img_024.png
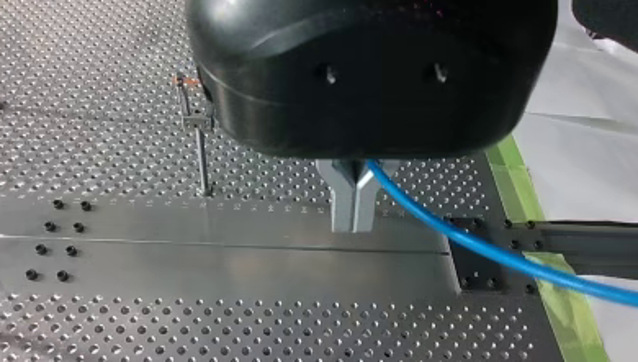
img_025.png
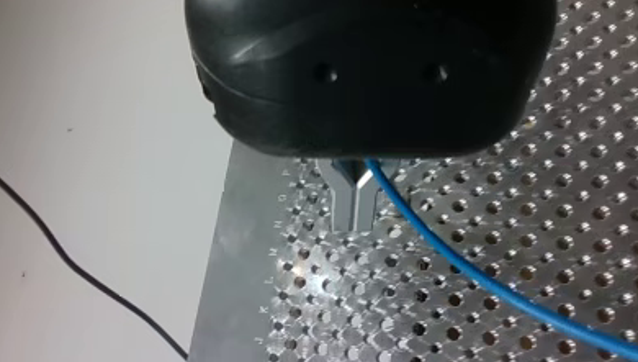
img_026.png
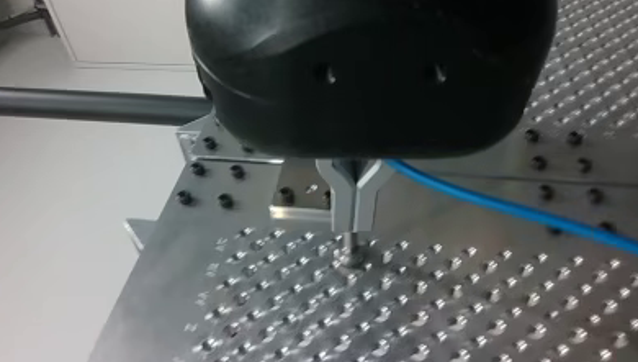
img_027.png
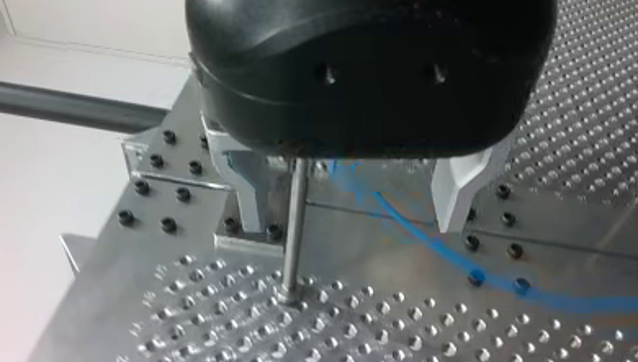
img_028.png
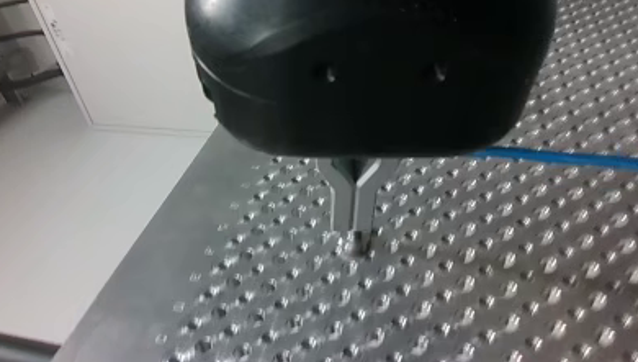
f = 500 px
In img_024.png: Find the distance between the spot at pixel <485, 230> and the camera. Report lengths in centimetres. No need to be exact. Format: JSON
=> {"value_cm": 61}
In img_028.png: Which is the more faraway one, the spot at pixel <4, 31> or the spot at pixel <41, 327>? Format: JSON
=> {"value": "spot at pixel <4, 31>"}
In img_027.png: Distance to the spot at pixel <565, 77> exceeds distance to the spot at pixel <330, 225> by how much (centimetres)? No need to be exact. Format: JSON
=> {"value_cm": 19}
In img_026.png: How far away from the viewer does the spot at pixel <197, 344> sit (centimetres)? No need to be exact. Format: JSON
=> {"value_cm": 26}
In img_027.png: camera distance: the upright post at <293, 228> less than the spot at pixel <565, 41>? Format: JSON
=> {"value": true}
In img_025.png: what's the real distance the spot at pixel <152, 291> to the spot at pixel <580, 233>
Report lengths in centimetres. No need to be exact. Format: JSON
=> {"value_cm": 30}
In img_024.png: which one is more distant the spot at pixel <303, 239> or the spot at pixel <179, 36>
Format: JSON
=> {"value": "spot at pixel <179, 36>"}
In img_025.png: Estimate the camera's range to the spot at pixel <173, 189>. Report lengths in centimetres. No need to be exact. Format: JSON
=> {"value_cm": 41}
